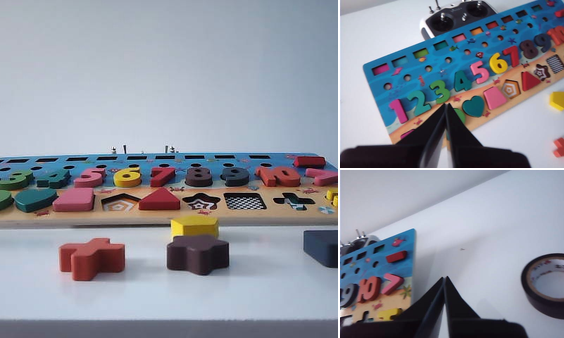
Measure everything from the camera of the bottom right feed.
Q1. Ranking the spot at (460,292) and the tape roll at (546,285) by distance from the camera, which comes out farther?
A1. I think the spot at (460,292).

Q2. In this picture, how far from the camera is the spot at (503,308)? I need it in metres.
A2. It's about 0.182 m away.

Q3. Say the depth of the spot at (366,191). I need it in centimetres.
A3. Around 57.9 cm.

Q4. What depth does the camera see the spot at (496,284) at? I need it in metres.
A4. The depth is 0.209 m.

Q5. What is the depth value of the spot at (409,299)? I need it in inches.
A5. That's 8.9 in.

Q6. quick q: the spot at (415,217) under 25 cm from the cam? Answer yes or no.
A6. no

